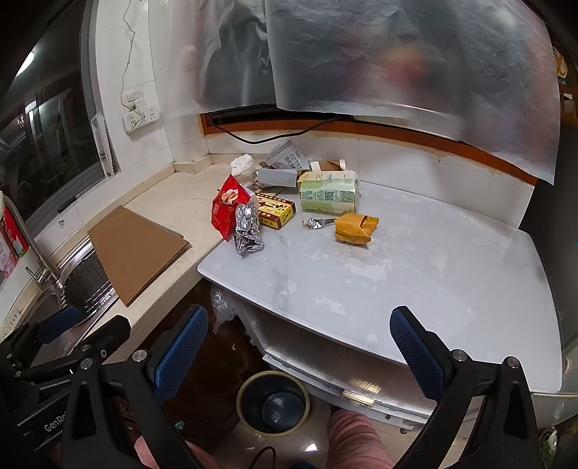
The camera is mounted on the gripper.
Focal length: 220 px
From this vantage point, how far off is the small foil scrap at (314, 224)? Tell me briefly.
About 405 mm from the camera.

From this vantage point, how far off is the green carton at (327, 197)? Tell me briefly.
About 417 mm from the camera.

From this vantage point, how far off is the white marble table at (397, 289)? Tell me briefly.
About 281 mm from the camera.

